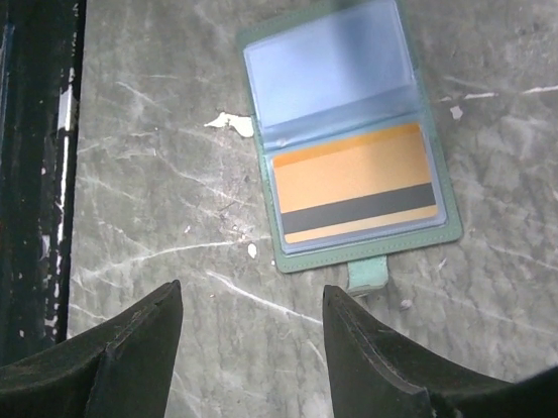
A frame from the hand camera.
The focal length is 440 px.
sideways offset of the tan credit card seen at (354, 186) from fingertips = right 5.6 centimetres
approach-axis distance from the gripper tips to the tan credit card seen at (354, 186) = 10.2 centimetres
